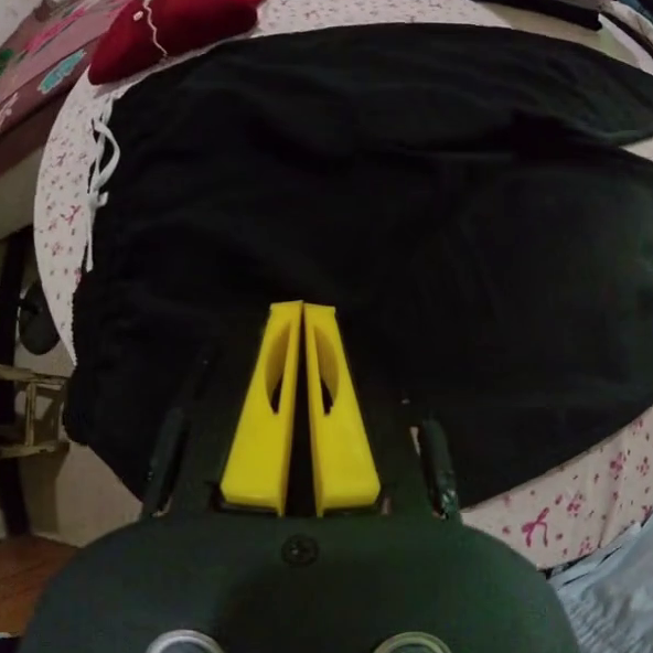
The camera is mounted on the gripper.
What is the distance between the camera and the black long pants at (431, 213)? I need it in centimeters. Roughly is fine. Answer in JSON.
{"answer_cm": 19}

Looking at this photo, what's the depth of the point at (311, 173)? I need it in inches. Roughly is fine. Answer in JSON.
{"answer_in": 8}

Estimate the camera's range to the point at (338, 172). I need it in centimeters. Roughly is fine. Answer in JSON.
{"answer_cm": 20}

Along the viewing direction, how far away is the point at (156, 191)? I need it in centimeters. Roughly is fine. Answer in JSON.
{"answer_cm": 21}

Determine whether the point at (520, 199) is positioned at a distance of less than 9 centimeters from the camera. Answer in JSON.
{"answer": false}

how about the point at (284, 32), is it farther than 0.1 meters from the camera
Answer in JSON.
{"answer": true}

